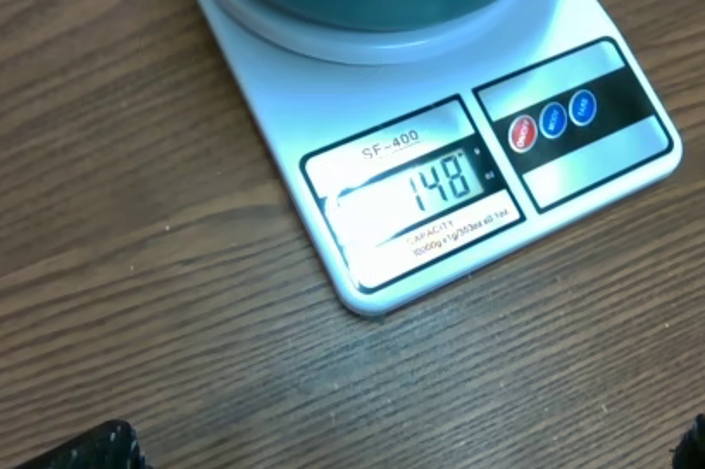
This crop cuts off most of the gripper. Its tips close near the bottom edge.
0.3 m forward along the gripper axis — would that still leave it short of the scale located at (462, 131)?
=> No.
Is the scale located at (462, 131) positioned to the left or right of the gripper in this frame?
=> Right.
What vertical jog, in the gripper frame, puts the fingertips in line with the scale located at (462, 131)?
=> Up: 2.1 cm.
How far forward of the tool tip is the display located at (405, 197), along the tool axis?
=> 12.3 cm.
